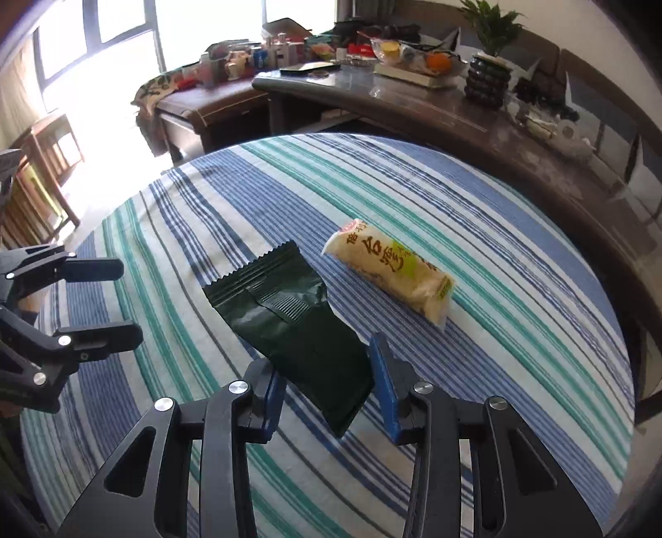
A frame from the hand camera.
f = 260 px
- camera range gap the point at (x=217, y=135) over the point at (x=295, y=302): 0.535 m
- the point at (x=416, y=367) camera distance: 0.136 m
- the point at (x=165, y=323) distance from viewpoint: 0.148 m
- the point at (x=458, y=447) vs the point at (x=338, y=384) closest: the point at (x=458, y=447)
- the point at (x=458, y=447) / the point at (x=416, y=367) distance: 0.089 m
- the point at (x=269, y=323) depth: 0.096 m
